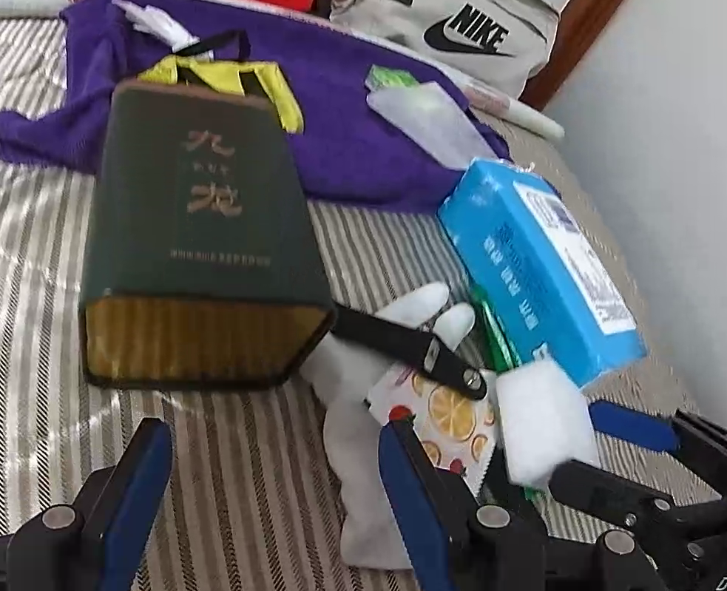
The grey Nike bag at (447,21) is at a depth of 18.0 inches.
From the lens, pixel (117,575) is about 2.4 inches away.
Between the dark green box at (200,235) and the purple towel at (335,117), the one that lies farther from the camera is the purple towel.
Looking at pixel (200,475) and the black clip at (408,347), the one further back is the black clip at (408,347).
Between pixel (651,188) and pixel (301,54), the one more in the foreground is pixel (301,54).
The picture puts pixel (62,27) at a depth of 10.5 inches.
